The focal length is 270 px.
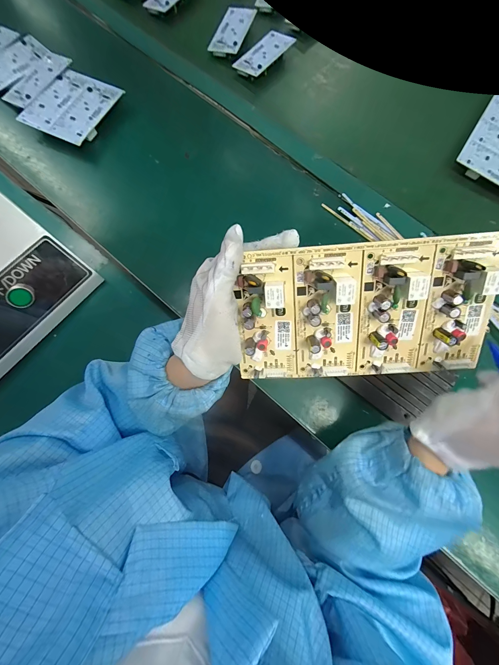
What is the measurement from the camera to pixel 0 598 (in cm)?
14.0

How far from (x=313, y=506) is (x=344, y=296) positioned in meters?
0.248

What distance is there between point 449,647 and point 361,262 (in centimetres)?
32.8

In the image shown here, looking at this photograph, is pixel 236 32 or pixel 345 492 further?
pixel 236 32

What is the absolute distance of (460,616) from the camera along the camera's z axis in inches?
32.39

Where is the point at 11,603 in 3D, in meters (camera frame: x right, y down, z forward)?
(-0.113, 0.128, 0.142)

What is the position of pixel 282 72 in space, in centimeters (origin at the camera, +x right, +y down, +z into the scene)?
(6.0, -47.1, 46.2)

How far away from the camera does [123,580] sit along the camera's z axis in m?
0.169

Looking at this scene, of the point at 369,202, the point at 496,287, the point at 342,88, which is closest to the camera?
the point at 496,287

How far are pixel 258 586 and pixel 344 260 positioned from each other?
261mm

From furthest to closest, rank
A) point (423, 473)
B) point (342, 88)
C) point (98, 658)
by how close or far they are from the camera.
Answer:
point (342, 88) > point (423, 473) > point (98, 658)

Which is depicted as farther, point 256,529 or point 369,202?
point 369,202

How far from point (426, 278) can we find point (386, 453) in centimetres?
16.5

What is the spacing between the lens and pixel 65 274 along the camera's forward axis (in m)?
0.390

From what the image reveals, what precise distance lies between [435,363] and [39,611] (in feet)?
1.029

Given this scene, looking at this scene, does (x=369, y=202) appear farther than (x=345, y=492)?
Yes

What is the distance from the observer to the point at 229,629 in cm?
17.2

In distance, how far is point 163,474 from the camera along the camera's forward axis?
225mm

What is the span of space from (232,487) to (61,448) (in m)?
0.195

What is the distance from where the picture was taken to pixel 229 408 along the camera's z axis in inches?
23.47

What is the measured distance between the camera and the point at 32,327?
38.5cm

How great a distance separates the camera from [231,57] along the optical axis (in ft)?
1.479

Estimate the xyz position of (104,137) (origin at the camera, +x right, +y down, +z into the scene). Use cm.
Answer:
(-22.9, -31.1, 42.2)
